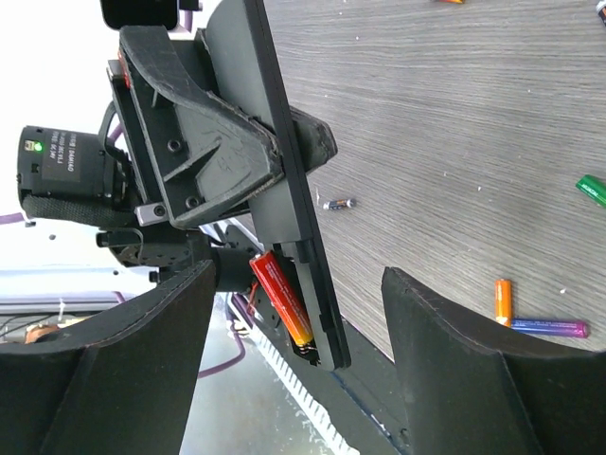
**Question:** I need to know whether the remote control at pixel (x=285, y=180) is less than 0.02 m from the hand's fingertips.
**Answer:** No

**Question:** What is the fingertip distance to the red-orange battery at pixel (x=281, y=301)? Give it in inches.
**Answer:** 0.6 in in a straight line.

